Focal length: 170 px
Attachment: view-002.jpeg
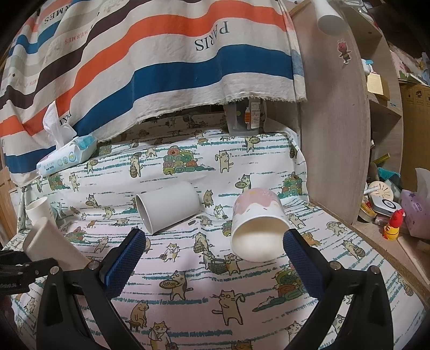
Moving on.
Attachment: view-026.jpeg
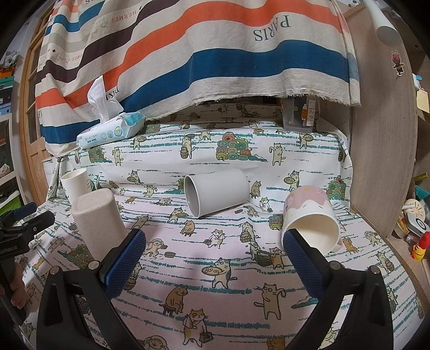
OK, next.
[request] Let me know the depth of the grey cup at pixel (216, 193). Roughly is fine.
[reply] 29 centimetres
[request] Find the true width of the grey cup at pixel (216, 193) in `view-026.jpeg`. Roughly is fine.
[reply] 7 centimetres
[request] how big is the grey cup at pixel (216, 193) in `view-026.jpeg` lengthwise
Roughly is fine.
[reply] 13 centimetres
